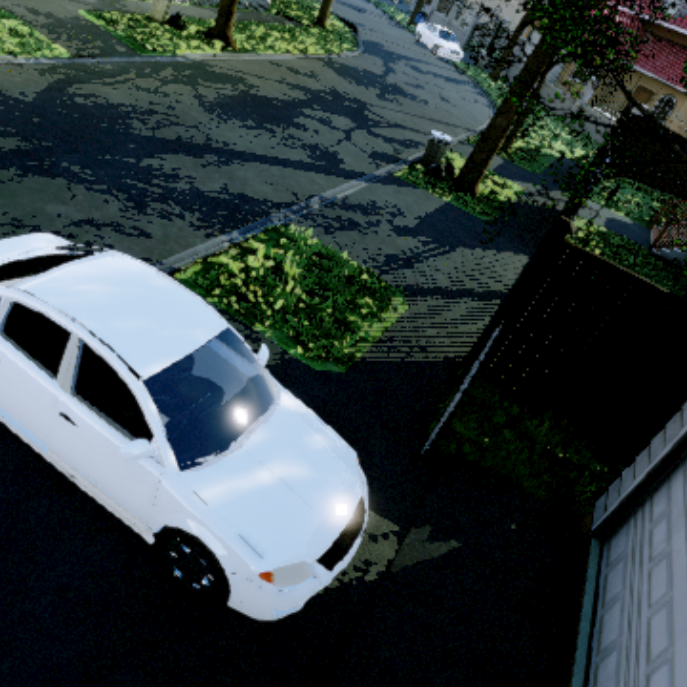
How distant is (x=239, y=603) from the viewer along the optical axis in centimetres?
490

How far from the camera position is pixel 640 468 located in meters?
6.42

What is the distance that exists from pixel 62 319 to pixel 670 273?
16078 mm

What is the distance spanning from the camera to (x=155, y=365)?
4.95m

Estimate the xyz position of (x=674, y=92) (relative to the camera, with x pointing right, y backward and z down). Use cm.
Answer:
(1971, -3544, -1505)

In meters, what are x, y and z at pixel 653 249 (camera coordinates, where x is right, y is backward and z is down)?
(8.69, -17.35, -2.74)

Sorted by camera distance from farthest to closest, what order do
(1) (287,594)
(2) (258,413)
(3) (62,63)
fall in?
(3) (62,63)
(2) (258,413)
(1) (287,594)

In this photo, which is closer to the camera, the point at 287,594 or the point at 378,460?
the point at 287,594

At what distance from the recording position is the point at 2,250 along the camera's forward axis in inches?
232

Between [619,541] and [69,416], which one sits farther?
[619,541]

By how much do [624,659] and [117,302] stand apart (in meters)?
4.83

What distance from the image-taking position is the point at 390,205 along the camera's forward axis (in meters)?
13.4

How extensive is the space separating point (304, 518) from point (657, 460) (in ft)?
11.2

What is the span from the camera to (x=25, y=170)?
8.94 meters

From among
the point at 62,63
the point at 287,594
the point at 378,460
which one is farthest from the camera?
the point at 62,63

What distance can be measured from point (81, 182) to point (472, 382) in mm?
6786

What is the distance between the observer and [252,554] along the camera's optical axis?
15.4ft

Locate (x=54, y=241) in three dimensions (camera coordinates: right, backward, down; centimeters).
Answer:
(-311, -634, -111)

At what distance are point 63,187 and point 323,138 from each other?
26.1 ft

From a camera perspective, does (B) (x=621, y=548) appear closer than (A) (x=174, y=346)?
No

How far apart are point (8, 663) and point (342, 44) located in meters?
27.4

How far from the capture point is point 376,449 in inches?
286

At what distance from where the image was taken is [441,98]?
82.4ft
